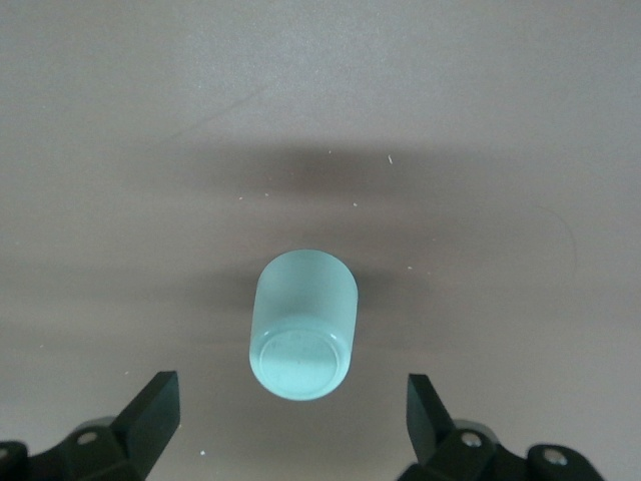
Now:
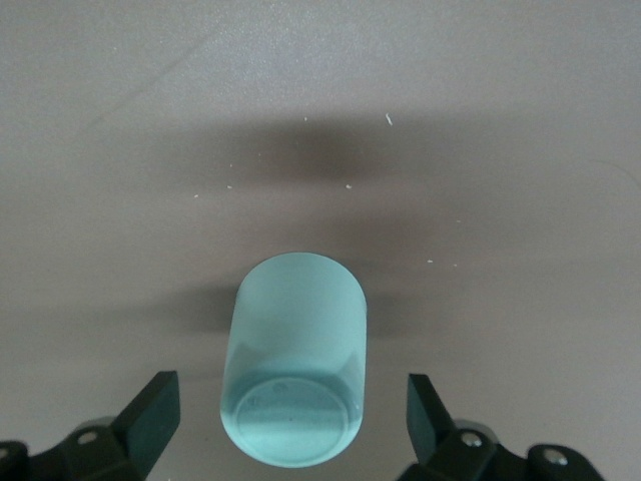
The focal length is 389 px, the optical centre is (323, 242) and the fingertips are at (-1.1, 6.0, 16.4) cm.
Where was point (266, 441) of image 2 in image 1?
[280, 377]
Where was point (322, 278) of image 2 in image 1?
[328, 269]
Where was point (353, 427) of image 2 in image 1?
[342, 371]
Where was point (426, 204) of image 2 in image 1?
[411, 224]
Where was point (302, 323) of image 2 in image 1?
[313, 297]
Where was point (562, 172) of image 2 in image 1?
[514, 212]
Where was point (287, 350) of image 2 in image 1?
[302, 312]
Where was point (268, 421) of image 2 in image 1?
[283, 362]
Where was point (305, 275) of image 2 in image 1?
[316, 266]
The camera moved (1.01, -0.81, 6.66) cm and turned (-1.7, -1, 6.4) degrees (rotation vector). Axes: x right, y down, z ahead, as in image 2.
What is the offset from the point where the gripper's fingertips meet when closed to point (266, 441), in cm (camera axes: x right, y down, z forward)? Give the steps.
In image 1: (280, 377)
Lens distortion: small
With the camera's turn undone = (280, 377) rotated by (1.7, 1, -6.4) degrees = (302, 368)
Disparity in y = 368 - 441 = -73 px
Pixels from centre = 368 - 242 = 126 px
Depth = (focal length × move down - pixels from centre × move ahead) / disparity = (389 × (-0.81) - 126 × 6.66) / (-73) = (-315.09 - 839.16) / (-73) = -1154.25 / (-73) = 15.8 cm
Right of the camera = (x - centre x) × depth / focal length = (266 - 323) × 15.8 / 389 = -2.3 cm
Down from the camera = (y - centre y) × depth / focal length = (441 - 242) × 15.8 / 389 = 8.1 cm
From the fingertips = (right, down, depth) - fingertips = (-2.3, 8.1, 15.8) - (-1.1, 6.0, 16.4) = (-1.2, 2.1, -0.6) cm
If I closed now, would that point be between the fingertips? no
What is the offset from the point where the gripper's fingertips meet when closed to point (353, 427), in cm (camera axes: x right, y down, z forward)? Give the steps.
In image 1: (342, 371)
Lens distortion: small
With the camera's turn undone = (342, 371) rotated by (1.7, 1, -6.4) degrees = (362, 355)
Disparity in y = 355 - 427 = -72 px
Pixels from centre = 355 - 242 = 113 px
Depth = (focal length × move down - pixels from centre × move ahead) / disparity = (389 × (-0.81) - 113 × 6.66) / (-72) = (-315.09 - 752.58) / (-72) = -1067.67 / (-72) = 14.8 cm
Right of the camera = (x - centre x) × depth / focal length = (353 - 323) × 14.8 / 389 = 1.1 cm
Down from the camera = (y - centre y) × depth / focal length = (427 - 242) × 14.8 / 389 = 7.0 cm
From the fingertips = (right, down, depth) - fingertips = (1.1, 7.0, 14.8) - (-1.1, 6.0, 16.4) = (2.2, 1.0, -1.6) cm
If I closed now, would that point be between the fingertips? maybe
